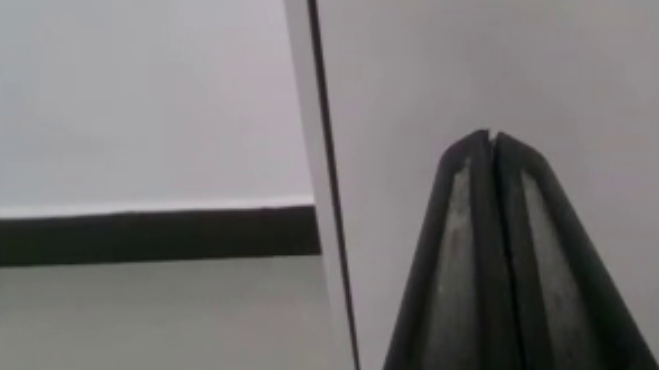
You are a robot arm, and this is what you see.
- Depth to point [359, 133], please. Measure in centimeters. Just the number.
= 33.8
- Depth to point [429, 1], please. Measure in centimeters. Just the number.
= 29.0
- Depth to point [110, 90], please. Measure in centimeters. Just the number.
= 70.3
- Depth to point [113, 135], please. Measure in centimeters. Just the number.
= 73.8
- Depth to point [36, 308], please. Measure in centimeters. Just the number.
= 82.3
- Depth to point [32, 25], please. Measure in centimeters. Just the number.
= 66.0
